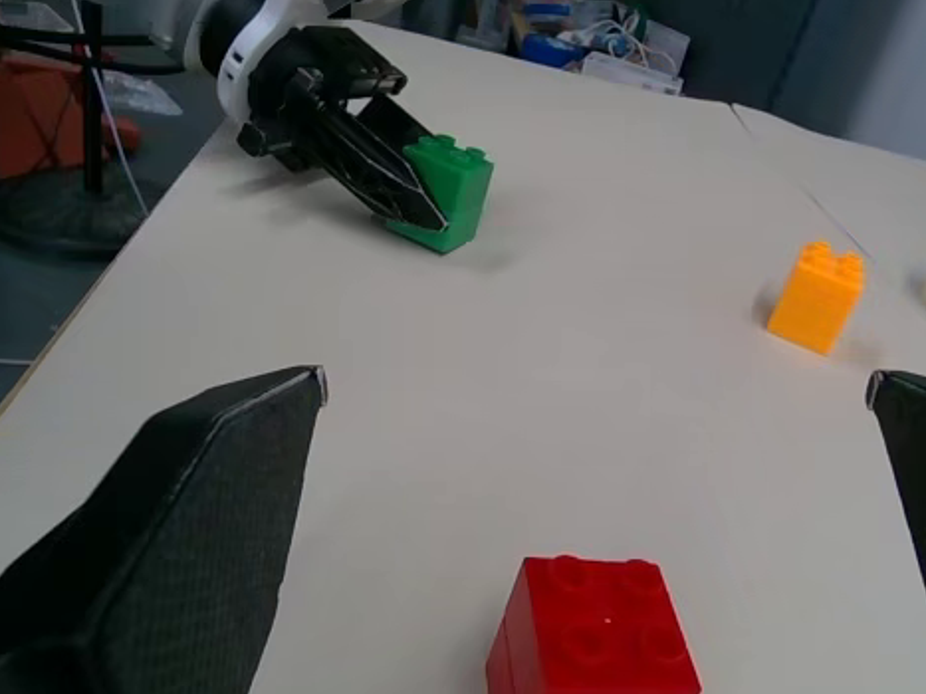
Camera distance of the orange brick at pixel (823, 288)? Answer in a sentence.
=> The orange brick at pixel (823, 288) is at a depth of 35.1 cm.
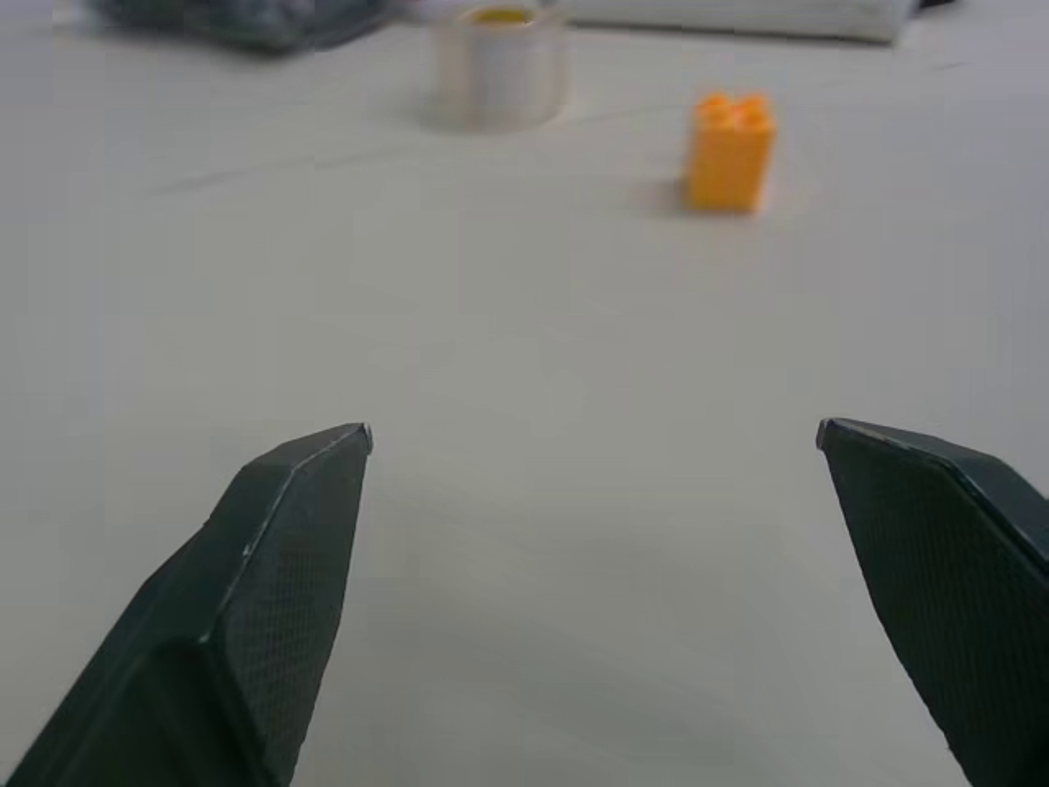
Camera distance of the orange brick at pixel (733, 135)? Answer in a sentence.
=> The orange brick at pixel (733, 135) is at a depth of 25.6 cm.
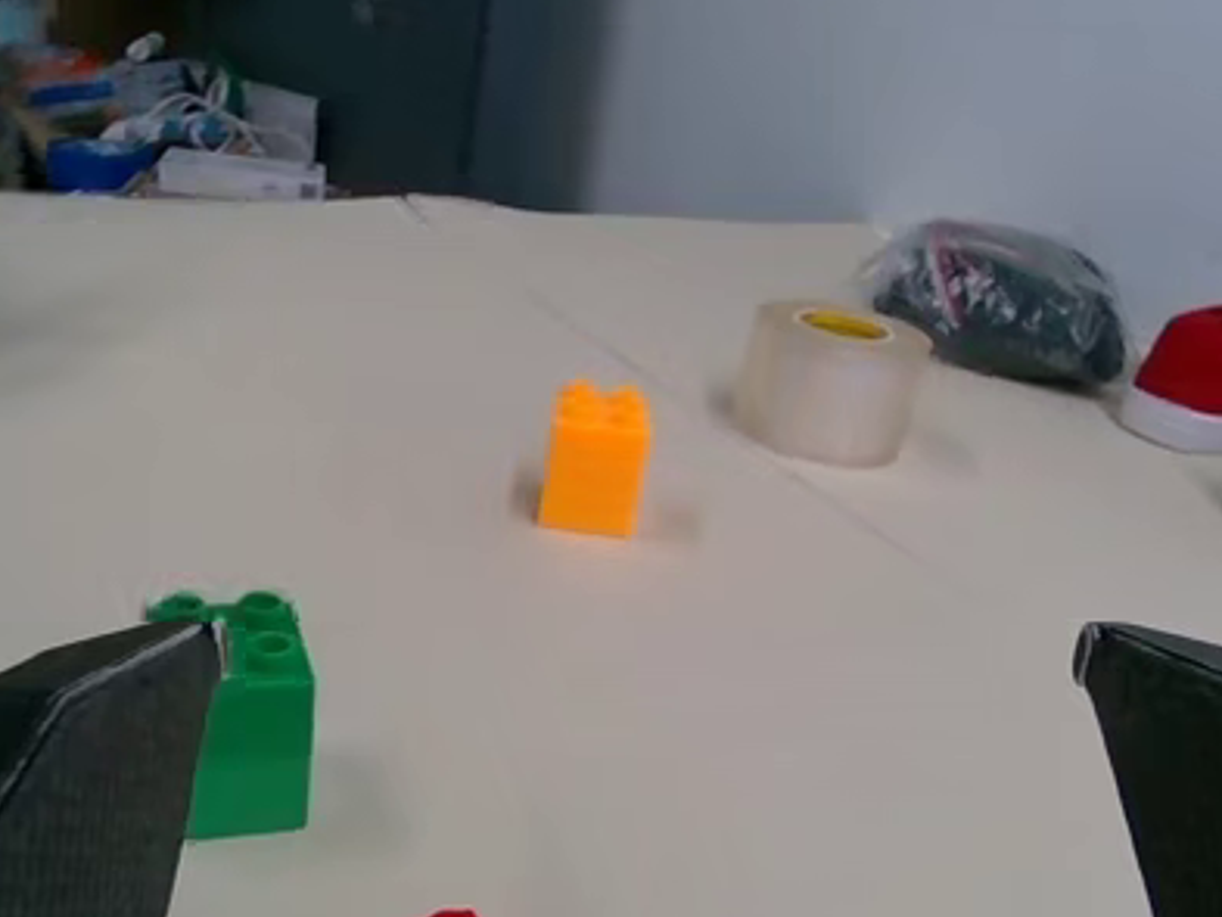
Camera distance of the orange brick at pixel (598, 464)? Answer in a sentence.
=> The orange brick at pixel (598, 464) is at a depth of 38.8 cm.
